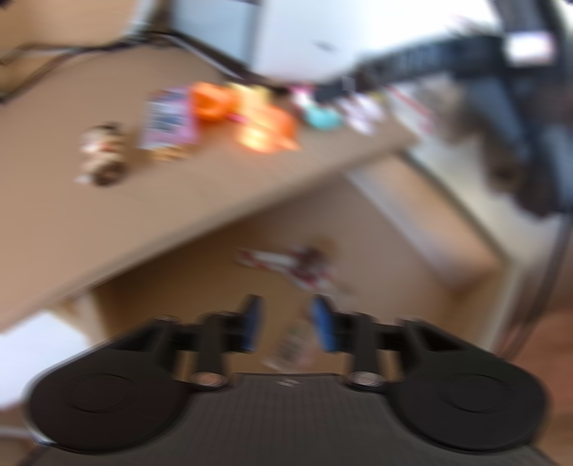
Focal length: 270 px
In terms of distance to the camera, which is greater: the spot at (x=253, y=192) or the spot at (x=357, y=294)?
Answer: The spot at (x=357, y=294)
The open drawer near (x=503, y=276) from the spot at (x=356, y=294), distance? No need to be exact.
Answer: 212 millimetres
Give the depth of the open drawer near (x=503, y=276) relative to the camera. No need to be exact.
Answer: 261 millimetres
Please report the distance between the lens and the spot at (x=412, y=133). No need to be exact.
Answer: 314 millimetres
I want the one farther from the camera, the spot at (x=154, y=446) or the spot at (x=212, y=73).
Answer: The spot at (x=212, y=73)
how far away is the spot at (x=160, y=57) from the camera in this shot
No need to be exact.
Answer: 345 millimetres
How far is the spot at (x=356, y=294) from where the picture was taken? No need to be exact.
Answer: 314 millimetres
